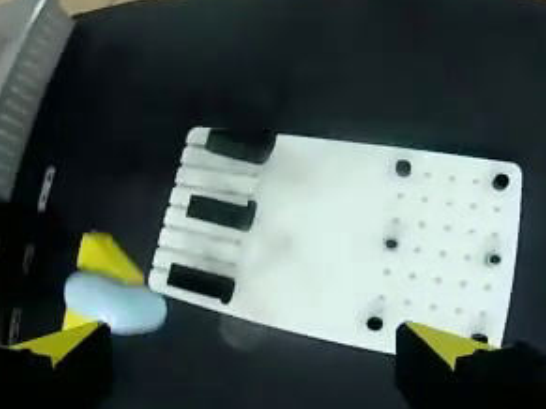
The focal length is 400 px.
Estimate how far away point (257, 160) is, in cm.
32.1
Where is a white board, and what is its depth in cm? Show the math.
Position in the image: (310, 241)
Opposite edges: (322, 339), (350, 142)
Apparent size = sqrt((350 - 322)^2 + (339 - 142)^2) = 199 px
True size: about 15.8 cm
Distance from the camera = focal length * true size / apparent size = 400 * 15.8 / 199 = 31.8 cm
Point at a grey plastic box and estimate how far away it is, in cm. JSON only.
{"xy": [2, 81], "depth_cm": 41.0}
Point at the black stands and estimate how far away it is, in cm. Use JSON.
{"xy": [224, 212], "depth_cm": 31.5}
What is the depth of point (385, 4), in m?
0.353
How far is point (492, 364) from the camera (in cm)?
6.8
